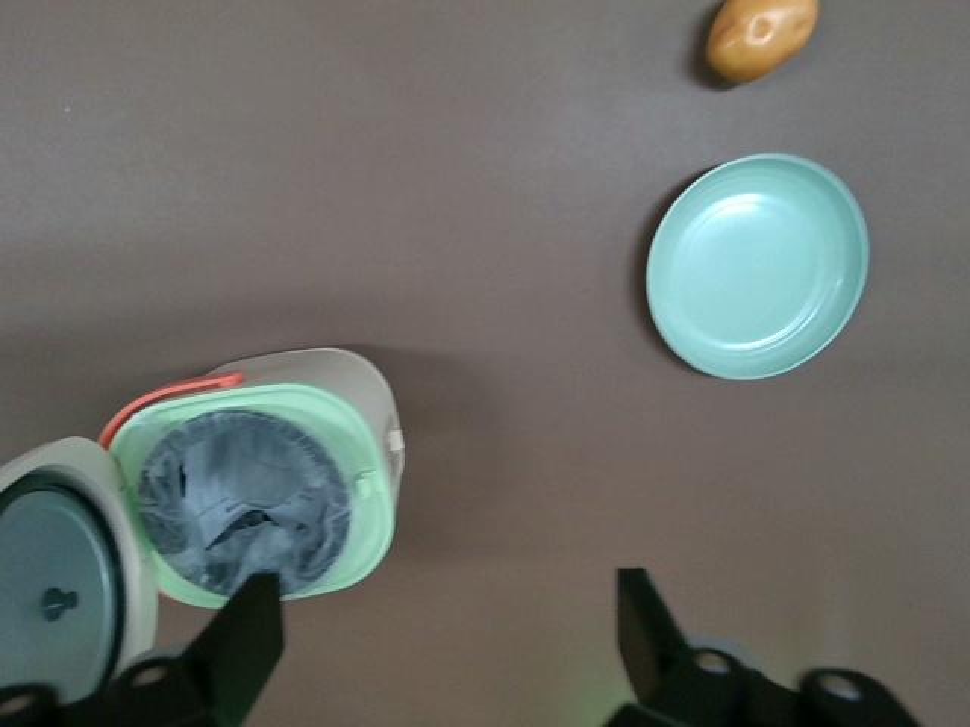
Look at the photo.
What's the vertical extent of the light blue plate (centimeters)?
2.2 cm
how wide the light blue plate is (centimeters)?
19.8 cm
